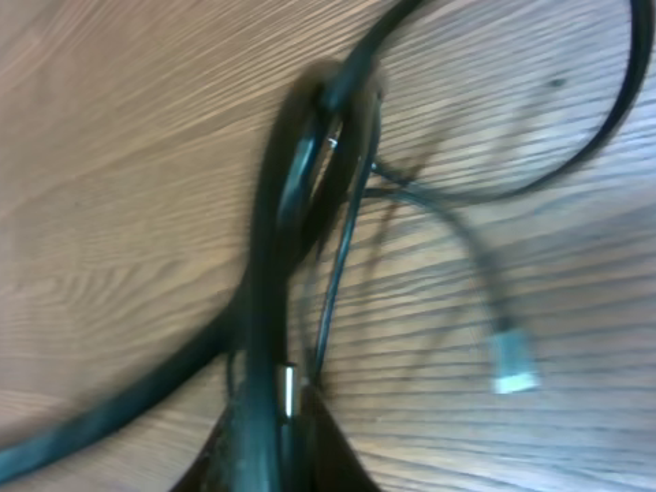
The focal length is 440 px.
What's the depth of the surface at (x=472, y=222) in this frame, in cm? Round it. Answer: 22 cm
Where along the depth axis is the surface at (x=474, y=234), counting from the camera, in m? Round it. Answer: 0.22 m
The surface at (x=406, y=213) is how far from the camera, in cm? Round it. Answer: 23 cm
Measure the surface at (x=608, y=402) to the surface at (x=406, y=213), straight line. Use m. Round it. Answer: 0.12 m
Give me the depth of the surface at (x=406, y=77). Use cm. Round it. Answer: 23 cm
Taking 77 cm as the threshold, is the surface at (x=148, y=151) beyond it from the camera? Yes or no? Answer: no
